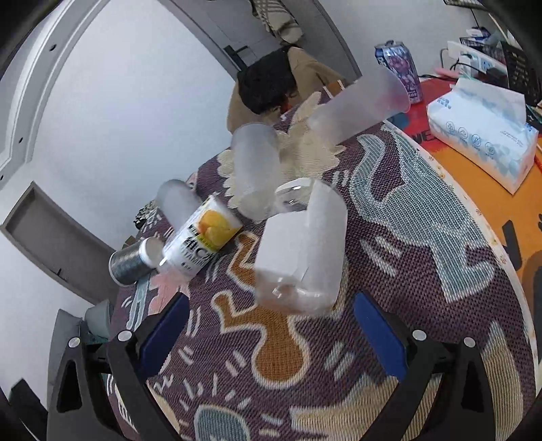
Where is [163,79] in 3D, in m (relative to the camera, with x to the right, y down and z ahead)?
(-0.817, -1.161, 1.097)

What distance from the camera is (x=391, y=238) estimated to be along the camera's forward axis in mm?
162

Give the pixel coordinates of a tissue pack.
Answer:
[484, 132]

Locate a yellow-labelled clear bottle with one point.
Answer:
(199, 237)

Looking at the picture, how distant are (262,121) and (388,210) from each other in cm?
82.9

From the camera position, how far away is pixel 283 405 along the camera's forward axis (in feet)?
0.422

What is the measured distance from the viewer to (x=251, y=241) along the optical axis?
26.6 cm

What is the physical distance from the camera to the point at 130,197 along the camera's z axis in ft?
5.964

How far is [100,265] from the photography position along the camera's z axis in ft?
6.479

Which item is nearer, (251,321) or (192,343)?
(251,321)

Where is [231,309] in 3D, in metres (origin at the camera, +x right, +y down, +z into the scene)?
(-0.044, 0.086, 0.220)

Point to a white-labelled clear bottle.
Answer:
(301, 251)

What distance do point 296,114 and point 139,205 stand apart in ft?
7.009

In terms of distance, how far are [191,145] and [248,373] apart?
1.766 meters

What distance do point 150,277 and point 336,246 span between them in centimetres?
39.6

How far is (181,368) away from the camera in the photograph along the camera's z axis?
20.4 cm

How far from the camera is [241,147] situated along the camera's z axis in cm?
30.2

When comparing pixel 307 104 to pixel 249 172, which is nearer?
pixel 249 172

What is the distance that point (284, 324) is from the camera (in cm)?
17.6

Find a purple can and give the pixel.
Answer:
[401, 67]

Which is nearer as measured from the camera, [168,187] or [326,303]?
[326,303]
